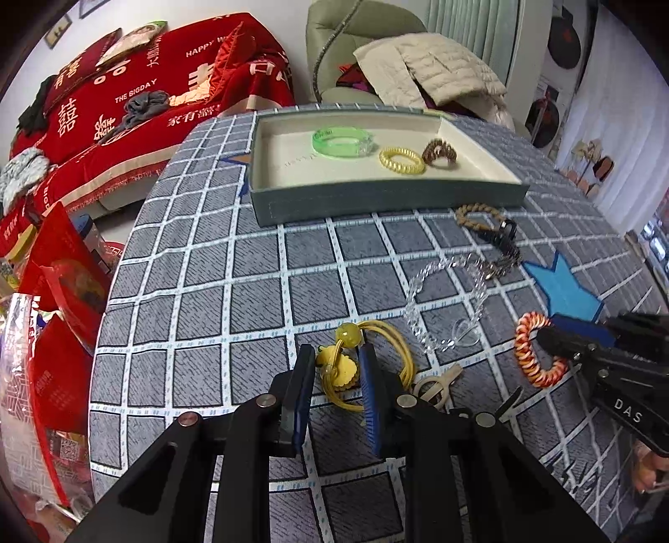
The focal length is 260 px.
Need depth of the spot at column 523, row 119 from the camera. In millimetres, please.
1039 mm
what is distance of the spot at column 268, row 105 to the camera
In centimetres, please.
74.3 cm
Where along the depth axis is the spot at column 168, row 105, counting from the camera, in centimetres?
83.7 cm
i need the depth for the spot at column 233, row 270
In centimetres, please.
17.3 cm
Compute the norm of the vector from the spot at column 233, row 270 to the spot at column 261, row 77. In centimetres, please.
88.3 cm
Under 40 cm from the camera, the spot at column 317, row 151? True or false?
True
